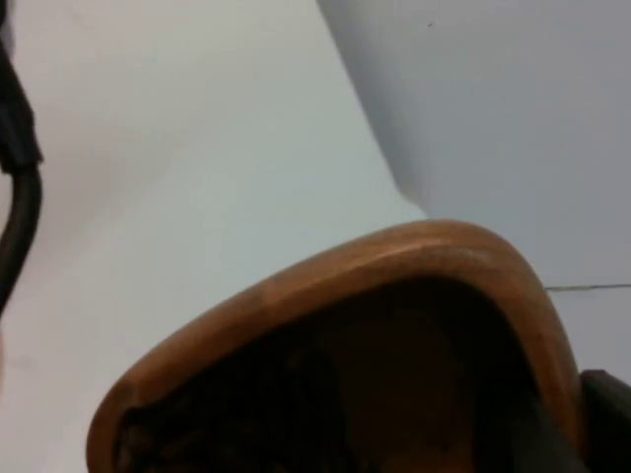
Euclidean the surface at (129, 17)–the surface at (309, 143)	18.0 cm
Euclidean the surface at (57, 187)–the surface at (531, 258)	45.2 cm
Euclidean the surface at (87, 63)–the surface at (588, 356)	56.0 cm
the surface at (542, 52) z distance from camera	48.6 cm
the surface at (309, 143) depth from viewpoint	52.2 cm
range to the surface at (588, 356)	64.8 cm
